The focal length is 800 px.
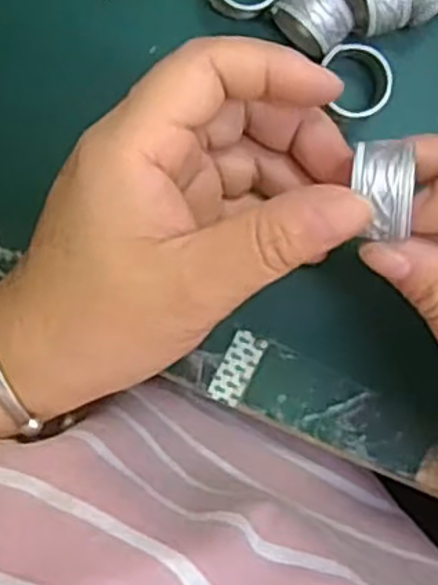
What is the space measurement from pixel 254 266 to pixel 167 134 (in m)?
0.043

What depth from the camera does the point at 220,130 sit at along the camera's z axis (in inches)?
9.51

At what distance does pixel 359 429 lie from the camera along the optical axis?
317 millimetres

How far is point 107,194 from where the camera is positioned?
0.689 feet

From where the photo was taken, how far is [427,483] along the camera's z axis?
32.4 cm

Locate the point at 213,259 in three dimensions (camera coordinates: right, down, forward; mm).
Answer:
(-2, -9, 214)

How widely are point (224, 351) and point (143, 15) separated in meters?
0.132

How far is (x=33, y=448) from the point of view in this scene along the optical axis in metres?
0.225

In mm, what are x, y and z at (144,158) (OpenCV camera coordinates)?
(-20, -36, 211)

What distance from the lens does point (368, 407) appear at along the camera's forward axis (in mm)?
318

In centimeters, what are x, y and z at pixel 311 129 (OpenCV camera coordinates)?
(2.8, -5.1, 24.2)

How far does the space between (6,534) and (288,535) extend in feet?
0.322

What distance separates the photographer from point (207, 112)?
8.74 inches

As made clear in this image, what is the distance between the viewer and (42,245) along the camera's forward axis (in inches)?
8.74

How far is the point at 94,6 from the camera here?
29.0 centimetres

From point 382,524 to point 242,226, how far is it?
17.1cm

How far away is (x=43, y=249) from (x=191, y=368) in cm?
10.6
